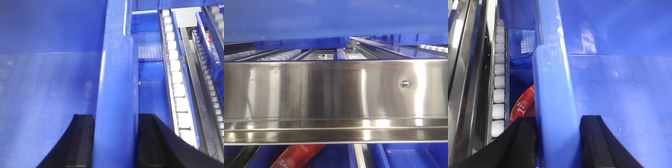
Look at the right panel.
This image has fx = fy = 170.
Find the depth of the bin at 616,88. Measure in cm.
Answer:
About 31.7 centimeters
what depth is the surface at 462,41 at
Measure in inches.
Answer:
About 16.2 inches
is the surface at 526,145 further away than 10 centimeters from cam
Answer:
No
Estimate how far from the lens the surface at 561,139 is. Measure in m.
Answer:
About 0.086 meters
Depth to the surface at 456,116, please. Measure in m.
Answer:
About 0.315 meters
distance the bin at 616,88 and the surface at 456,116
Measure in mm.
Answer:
About 294 millimeters
